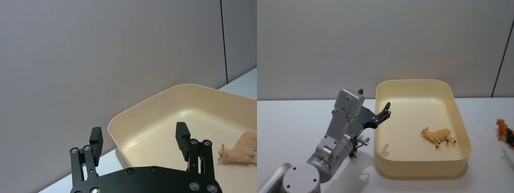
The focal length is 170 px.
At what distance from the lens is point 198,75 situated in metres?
0.490

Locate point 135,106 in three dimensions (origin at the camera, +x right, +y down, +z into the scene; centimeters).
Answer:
(1.7, 2.2, 41.6)

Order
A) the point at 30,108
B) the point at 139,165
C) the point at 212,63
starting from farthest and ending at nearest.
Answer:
the point at 212,63 > the point at 139,165 > the point at 30,108

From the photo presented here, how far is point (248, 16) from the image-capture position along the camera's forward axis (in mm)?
514

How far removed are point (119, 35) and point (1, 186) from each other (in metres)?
0.370

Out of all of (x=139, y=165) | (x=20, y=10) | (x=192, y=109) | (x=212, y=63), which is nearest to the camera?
(x=20, y=10)

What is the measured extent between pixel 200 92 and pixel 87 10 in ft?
1.016

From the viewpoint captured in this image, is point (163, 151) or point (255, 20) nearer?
point (163, 151)

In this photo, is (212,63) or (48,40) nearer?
(48,40)

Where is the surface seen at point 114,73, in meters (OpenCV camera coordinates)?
(-0.030, -0.050, 0.376)

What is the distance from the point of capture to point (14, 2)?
0.889ft

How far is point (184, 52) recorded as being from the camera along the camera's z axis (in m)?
0.446

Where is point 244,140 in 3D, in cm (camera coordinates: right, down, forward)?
(21.0, 8.1, 31.2)

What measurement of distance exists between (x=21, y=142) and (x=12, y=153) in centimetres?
2.6

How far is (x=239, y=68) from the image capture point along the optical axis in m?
0.561

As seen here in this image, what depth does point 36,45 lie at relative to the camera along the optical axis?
0.979ft

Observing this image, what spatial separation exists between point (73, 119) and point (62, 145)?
0.059 meters

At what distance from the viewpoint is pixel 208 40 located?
0.471 meters

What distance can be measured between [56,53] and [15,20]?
0.077 meters

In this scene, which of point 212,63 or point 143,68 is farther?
point 212,63

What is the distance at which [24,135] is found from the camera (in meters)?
0.327

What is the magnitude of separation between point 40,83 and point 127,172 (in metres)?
0.262

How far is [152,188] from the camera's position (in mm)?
109
